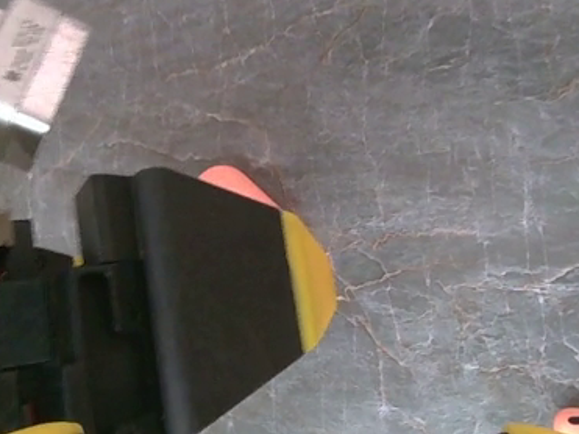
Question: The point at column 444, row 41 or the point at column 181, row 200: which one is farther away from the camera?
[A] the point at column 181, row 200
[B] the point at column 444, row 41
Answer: [B]

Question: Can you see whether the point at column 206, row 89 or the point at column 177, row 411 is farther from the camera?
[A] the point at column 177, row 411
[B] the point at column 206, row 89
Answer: [B]

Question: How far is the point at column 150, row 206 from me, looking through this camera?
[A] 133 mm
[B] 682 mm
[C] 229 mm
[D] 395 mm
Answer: [A]

